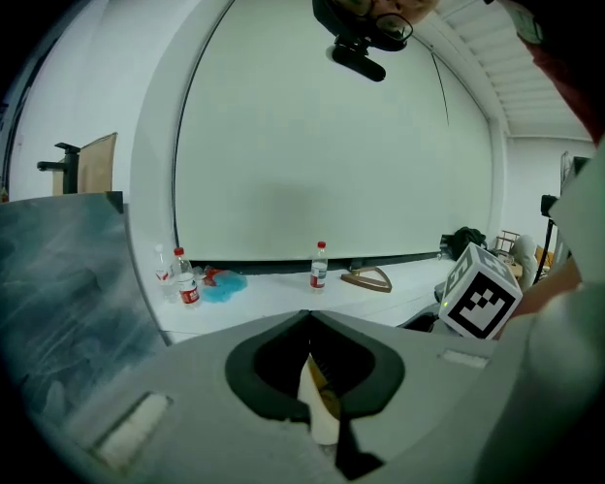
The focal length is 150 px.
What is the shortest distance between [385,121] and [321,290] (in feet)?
2.976

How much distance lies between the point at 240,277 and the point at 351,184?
66.5cm

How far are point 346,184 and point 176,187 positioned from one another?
2.379 ft

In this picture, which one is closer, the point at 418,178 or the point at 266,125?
the point at 266,125

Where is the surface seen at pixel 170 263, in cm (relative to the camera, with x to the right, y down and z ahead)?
(-53.9, 8.8, 47.7)

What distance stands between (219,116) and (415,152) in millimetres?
1028

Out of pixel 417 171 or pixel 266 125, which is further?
pixel 417 171

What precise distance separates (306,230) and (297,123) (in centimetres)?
45.8

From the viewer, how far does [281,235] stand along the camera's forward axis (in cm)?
62.1

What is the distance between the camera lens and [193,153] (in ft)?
1.466

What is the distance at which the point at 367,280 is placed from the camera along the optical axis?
671mm

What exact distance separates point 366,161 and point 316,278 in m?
0.586

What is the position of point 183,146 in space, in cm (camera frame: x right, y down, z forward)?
(-47.6, -37.7, 42.7)

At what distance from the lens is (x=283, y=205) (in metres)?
0.588

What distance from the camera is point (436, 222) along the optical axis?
2.771 ft

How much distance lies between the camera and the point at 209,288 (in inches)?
20.99

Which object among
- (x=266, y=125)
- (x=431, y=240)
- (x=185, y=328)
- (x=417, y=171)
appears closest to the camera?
(x=185, y=328)

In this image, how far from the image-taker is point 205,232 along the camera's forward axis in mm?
544

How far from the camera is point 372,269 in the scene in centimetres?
80.8

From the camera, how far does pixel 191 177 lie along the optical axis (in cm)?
47.2

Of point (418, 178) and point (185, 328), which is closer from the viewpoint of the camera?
point (185, 328)

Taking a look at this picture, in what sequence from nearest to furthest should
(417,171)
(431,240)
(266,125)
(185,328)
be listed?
(185,328) < (266,125) < (417,171) < (431,240)

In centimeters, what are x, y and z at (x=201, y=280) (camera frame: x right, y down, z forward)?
(-44.9, 17.2, 56.5)
